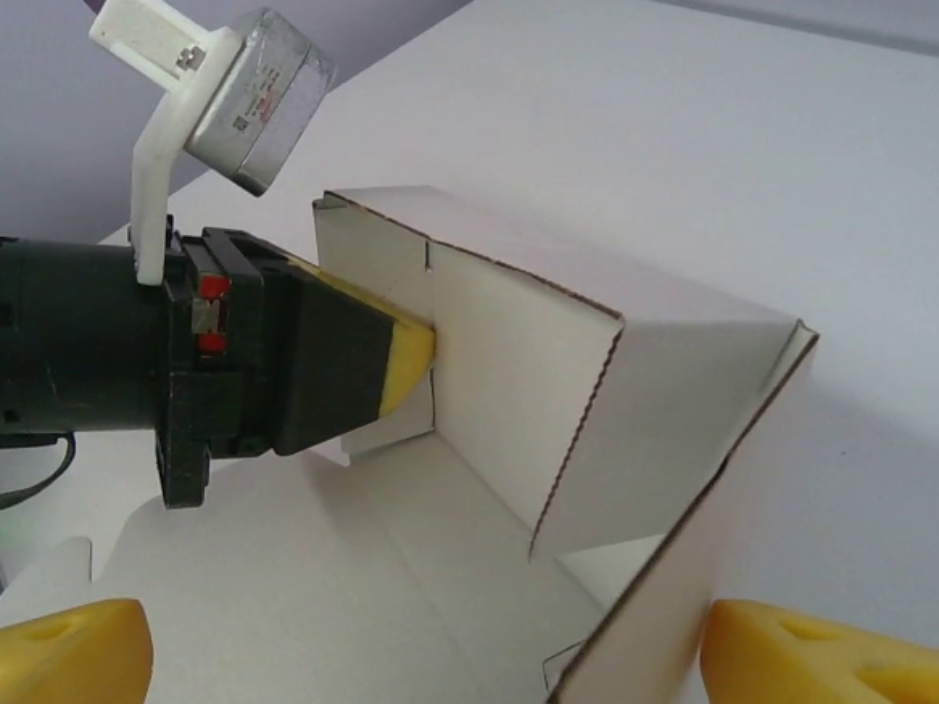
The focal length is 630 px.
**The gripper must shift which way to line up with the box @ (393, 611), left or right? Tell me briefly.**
Going by the photo, left.

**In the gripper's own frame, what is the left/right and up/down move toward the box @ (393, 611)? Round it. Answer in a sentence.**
You'd move 2 centimetres left and 16 centimetres down.

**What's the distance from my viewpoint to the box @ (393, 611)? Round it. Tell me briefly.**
About 30 centimetres.

